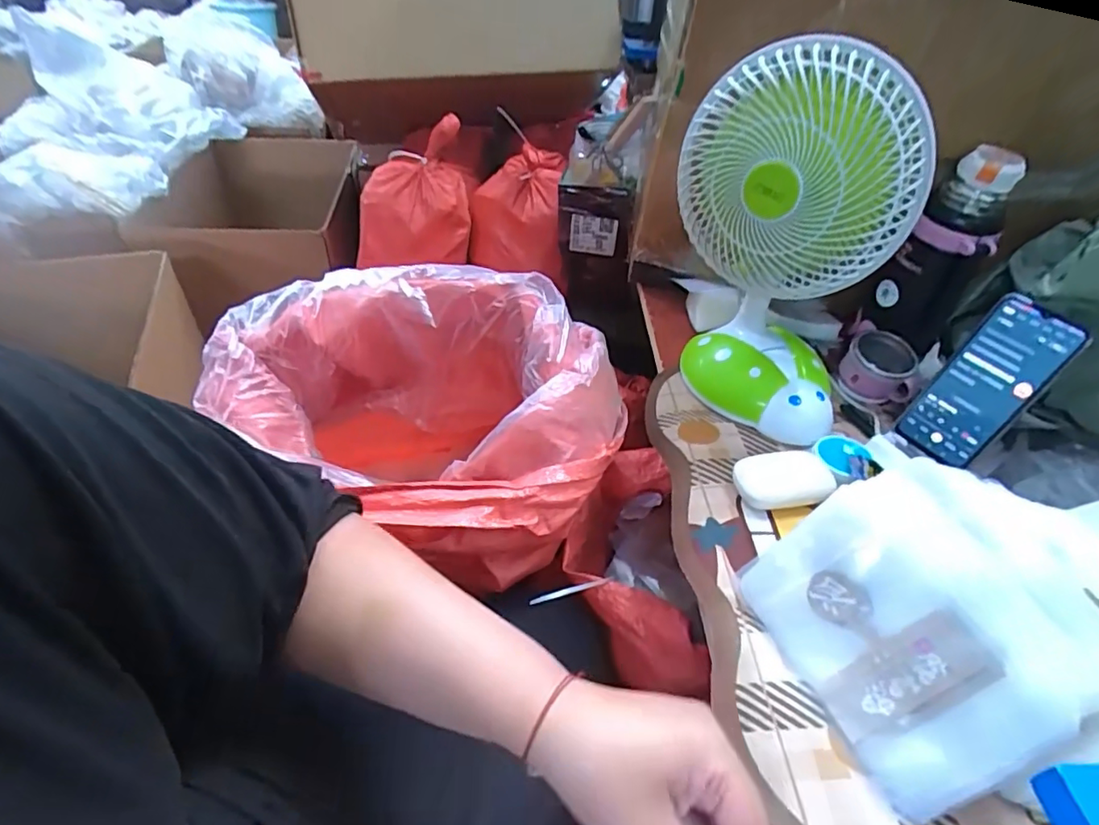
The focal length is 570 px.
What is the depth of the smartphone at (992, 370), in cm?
53.5
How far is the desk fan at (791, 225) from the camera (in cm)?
55.9
